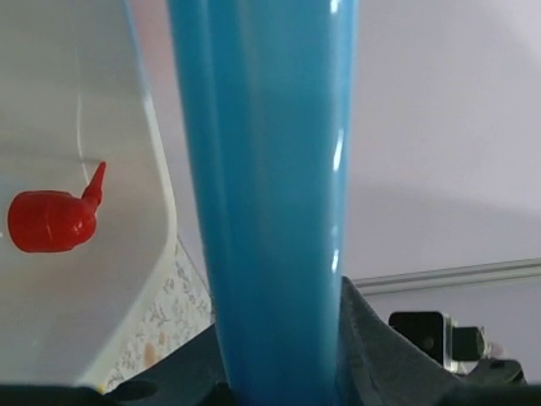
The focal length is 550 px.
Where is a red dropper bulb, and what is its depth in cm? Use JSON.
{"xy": [52, 216], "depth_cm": 28.3}
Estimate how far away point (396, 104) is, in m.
0.765
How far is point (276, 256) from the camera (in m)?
0.067
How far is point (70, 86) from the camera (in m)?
0.328
